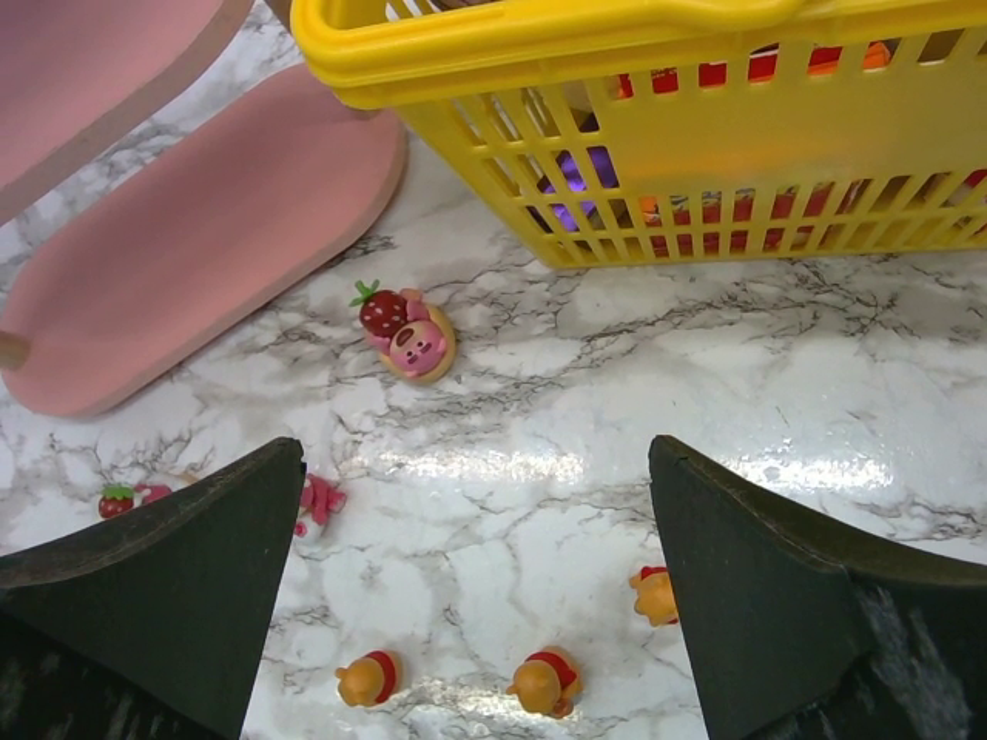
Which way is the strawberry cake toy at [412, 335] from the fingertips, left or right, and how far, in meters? 0.047 left
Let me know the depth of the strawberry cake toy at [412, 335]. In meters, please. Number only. 0.388
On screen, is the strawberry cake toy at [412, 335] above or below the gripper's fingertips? above
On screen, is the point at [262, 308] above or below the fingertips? above
